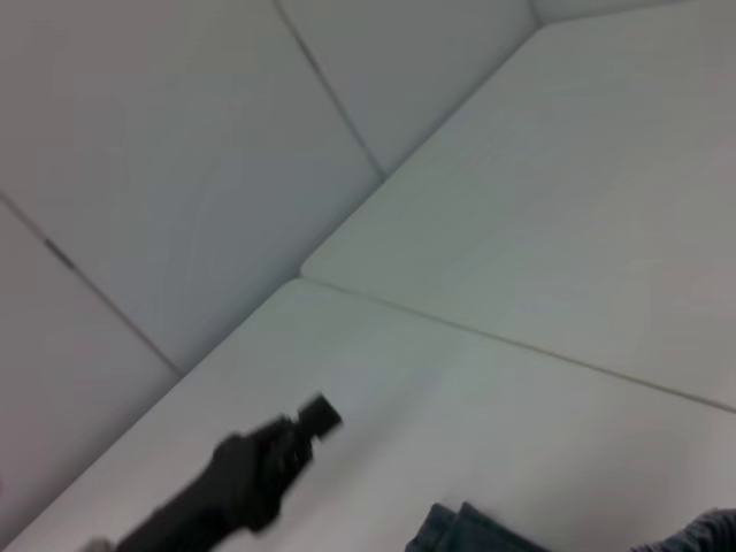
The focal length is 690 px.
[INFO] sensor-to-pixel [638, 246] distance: 61.8 cm
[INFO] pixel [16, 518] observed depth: 80.6 cm
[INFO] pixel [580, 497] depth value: 46.5 cm
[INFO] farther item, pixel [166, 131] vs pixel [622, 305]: pixel [166, 131]
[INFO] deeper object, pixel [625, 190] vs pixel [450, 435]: pixel [625, 190]
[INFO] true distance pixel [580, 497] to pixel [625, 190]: 34.0 cm
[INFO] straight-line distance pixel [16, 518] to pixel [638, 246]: 73.6 cm
